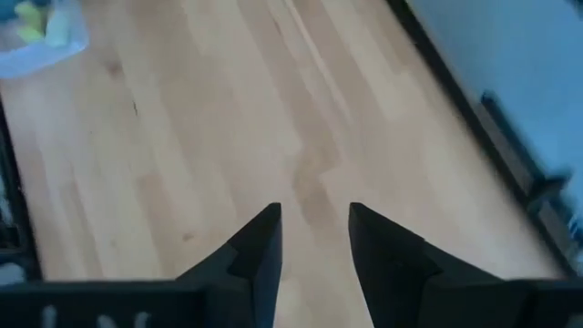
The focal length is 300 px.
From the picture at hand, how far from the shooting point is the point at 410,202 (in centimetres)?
44.3

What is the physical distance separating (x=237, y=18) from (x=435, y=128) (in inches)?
15.62

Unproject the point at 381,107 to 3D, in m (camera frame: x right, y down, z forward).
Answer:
(0.143, -0.092, 0.477)

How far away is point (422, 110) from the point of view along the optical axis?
46.8 cm

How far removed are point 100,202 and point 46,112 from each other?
0.696ft

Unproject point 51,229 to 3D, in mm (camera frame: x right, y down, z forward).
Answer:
(-413, 112, 498)

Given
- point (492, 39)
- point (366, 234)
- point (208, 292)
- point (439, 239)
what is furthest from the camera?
point (492, 39)

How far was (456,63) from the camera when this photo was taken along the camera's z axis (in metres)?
0.464

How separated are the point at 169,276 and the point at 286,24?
18.48 inches

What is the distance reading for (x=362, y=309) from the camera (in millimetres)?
422

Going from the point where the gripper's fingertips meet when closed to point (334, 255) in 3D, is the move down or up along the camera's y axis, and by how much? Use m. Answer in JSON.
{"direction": "down", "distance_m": 0.119}

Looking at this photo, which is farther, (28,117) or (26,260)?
(28,117)

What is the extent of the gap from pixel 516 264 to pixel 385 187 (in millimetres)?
206

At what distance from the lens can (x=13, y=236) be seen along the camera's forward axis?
46.5 centimetres

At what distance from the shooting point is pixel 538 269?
0.405 meters

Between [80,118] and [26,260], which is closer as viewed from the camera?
[26,260]

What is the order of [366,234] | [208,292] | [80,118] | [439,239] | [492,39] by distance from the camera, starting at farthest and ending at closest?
[80,118] > [492,39] > [439,239] > [366,234] > [208,292]

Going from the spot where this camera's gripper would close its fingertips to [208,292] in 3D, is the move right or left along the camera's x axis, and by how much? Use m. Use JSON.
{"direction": "left", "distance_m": 0.021}

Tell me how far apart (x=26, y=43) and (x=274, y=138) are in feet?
1.733

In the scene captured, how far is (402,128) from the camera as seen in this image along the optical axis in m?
0.467

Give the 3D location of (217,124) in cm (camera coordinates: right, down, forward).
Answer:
(-12.9, -6.7, 50.3)

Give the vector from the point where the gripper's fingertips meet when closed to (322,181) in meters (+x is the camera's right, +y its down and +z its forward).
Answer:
(0.035, 0.010, 0.355)

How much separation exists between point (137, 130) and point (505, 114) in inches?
24.07

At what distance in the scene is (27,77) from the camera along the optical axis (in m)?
0.559

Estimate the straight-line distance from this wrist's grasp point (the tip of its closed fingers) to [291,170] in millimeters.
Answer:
365

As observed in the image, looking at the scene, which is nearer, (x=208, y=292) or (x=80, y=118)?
(x=208, y=292)

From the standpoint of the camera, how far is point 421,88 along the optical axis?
18.73 inches
